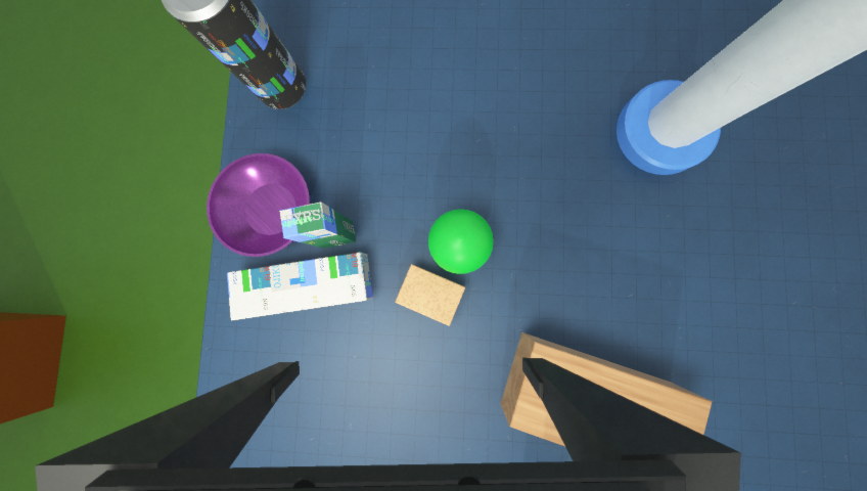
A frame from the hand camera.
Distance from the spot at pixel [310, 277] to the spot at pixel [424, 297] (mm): 108 mm
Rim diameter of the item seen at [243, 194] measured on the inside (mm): 96 mm
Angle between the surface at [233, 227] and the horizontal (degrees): 44 degrees
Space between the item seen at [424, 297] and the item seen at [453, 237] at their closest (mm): 9 mm
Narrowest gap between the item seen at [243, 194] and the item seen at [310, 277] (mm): 10 mm
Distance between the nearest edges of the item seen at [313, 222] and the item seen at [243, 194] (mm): 5 mm
